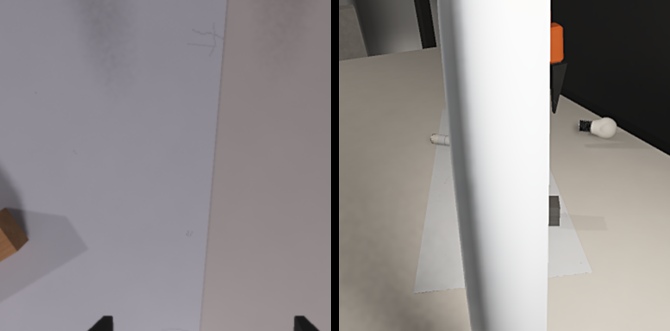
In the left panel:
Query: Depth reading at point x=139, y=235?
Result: 8.2 inches
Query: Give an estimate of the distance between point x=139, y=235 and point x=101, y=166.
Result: 1.5 inches
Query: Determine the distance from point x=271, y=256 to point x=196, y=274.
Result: 1.5 inches
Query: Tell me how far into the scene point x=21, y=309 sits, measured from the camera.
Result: 8.4 inches
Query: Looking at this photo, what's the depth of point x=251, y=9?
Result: 7.6 inches
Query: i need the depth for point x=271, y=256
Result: 8.3 inches
